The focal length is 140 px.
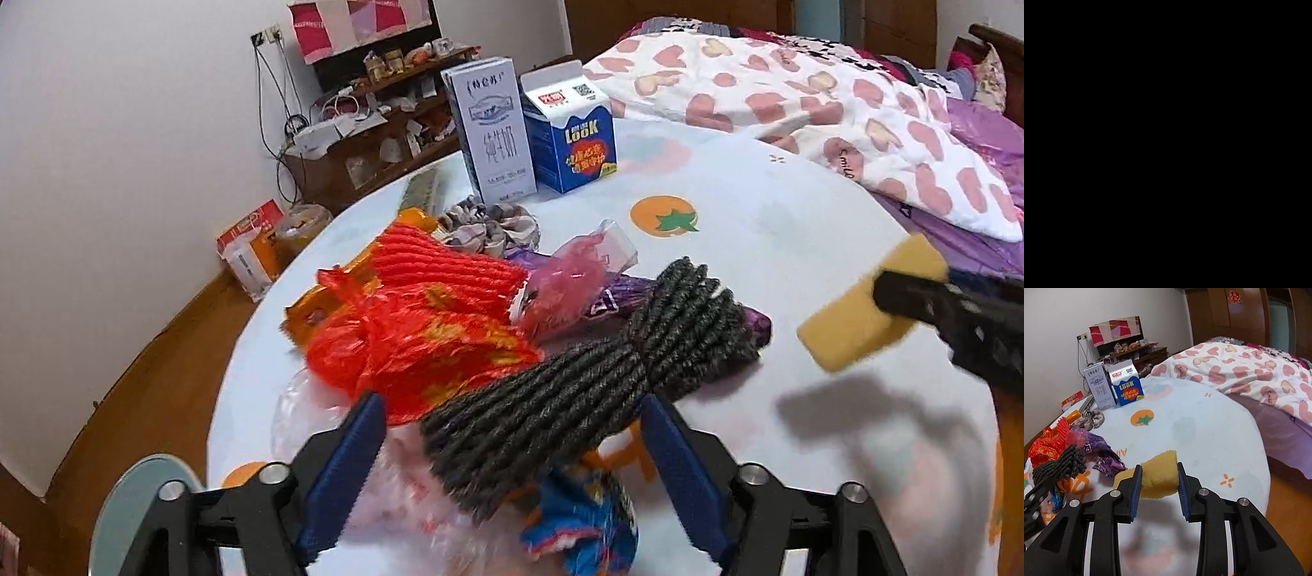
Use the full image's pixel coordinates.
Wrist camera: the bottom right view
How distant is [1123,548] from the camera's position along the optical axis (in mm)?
111

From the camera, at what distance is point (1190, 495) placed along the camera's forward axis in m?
0.07

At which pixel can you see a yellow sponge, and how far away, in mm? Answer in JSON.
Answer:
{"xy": [1159, 476], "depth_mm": 99}

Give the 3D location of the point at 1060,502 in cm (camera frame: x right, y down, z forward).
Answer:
(-16.0, 10.9, 13.9)

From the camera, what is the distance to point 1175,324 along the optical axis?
274.4cm

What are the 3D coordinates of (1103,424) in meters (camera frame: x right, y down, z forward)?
(-0.158, -0.020, 0.311)

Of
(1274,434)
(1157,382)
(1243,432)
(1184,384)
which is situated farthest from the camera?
(1274,434)

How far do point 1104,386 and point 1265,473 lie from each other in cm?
40.2

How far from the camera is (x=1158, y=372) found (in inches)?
35.56

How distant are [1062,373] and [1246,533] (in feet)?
7.32

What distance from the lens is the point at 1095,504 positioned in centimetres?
6.4

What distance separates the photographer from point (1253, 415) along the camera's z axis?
613 millimetres

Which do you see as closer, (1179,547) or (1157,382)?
(1179,547)

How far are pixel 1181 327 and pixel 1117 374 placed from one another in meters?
3.82

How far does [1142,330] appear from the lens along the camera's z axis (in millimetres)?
2138

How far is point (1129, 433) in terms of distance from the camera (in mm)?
269

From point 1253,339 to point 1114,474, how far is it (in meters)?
3.33

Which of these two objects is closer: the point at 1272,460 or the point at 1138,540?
the point at 1138,540
